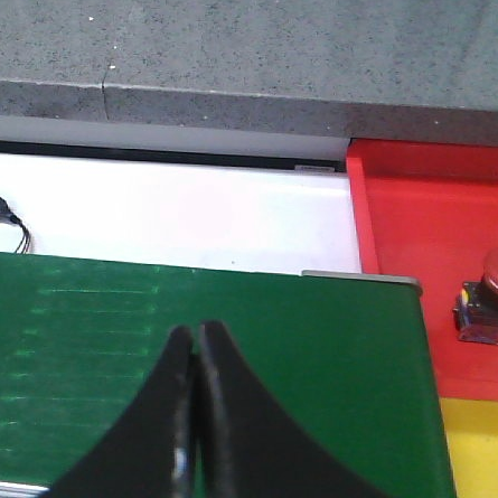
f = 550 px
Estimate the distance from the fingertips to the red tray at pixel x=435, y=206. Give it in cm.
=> 43.4 cm
